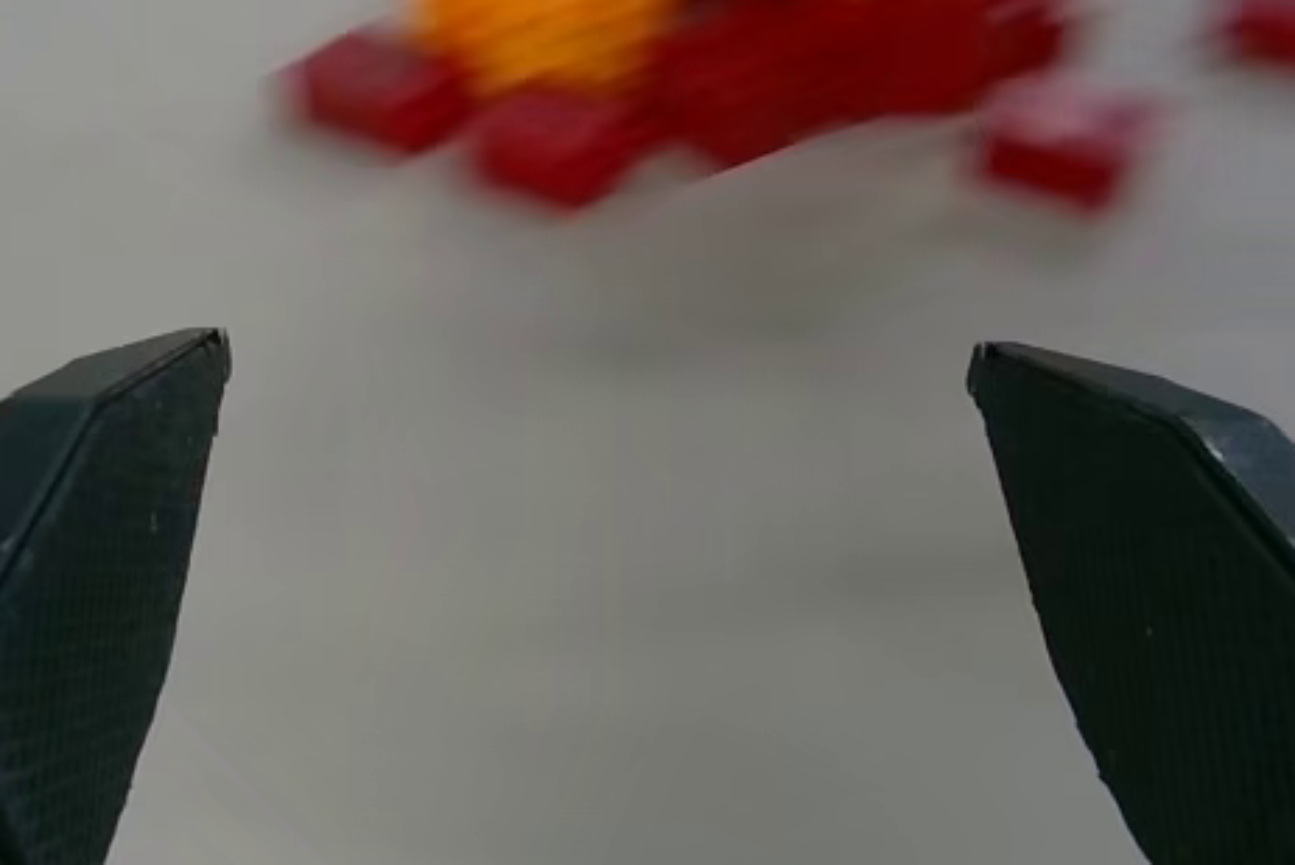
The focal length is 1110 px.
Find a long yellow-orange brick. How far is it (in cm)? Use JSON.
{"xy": [530, 9], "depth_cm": 26.5}
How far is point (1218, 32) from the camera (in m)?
0.290
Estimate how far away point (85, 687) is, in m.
0.069
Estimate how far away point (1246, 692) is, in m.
0.065
